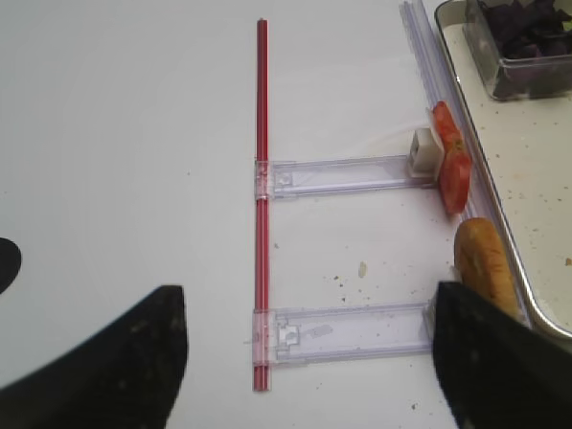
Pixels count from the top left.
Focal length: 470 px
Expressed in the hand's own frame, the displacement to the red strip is 3.1 cm to the left, 14.9 cm down and 15.4 cm forward.
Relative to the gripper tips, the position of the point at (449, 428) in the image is lower.
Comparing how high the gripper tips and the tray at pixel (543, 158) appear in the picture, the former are lower.
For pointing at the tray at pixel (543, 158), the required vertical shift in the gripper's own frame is down.
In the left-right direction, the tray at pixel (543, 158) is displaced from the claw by 20.3 cm to the right.
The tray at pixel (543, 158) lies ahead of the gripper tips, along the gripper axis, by 28.7 cm.
